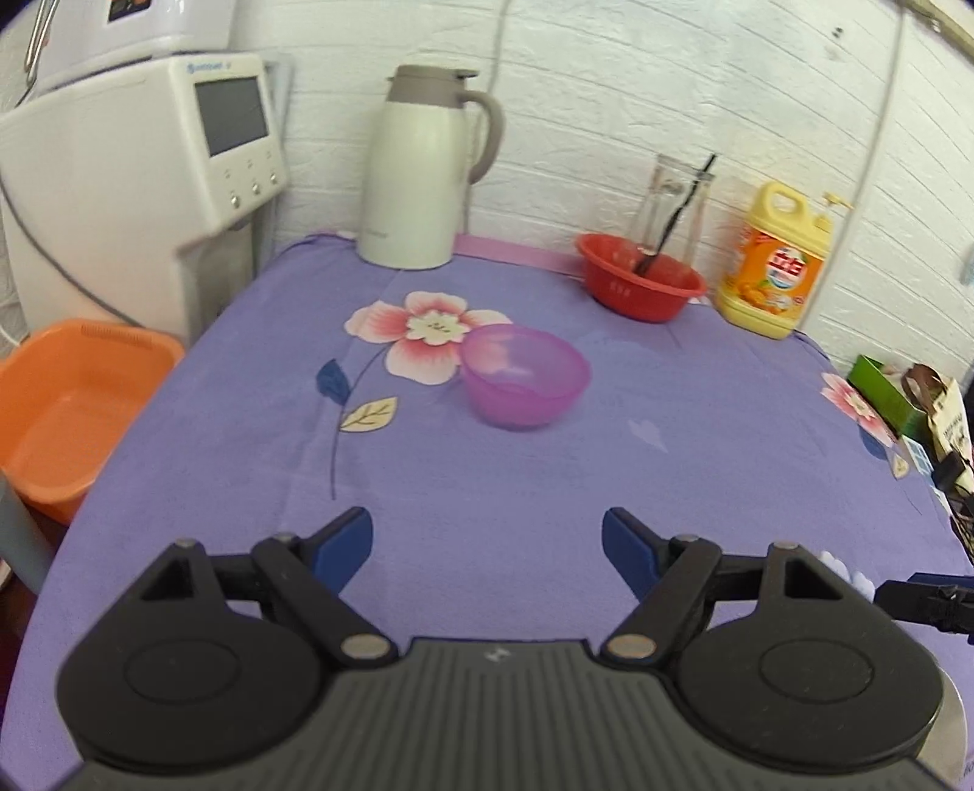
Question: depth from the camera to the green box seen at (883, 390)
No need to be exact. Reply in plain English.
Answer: The green box seen at (883, 390) is at a depth of 28 in.

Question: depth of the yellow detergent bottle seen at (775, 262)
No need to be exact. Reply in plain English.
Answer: The yellow detergent bottle seen at (775, 262) is at a depth of 22 in.

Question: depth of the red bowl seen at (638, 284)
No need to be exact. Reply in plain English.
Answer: The red bowl seen at (638, 284) is at a depth of 20 in.

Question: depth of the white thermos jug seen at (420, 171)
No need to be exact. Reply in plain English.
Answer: The white thermos jug seen at (420, 171) is at a depth of 18 in.

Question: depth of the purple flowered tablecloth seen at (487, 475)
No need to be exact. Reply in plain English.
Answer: The purple flowered tablecloth seen at (487, 475) is at a depth of 12 in.

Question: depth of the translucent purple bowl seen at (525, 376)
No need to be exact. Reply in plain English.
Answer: The translucent purple bowl seen at (525, 376) is at a depth of 15 in.

